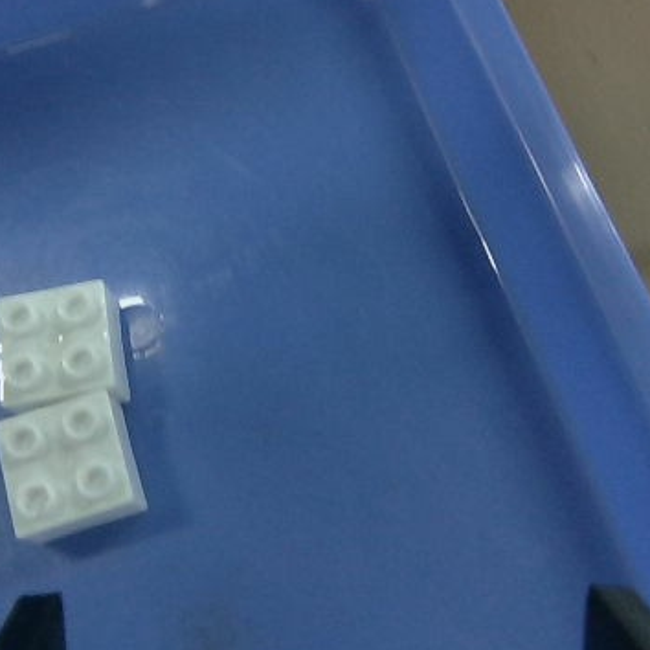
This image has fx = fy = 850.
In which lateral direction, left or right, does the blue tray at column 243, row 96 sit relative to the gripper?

Left.

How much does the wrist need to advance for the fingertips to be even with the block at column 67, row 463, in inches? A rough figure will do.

3 in.

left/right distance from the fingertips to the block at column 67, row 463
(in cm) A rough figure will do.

Left: 6 cm.

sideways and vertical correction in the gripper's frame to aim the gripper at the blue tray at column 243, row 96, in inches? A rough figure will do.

Left: 1 in and up: 4 in.

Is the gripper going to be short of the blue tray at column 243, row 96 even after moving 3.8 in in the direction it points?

Yes.

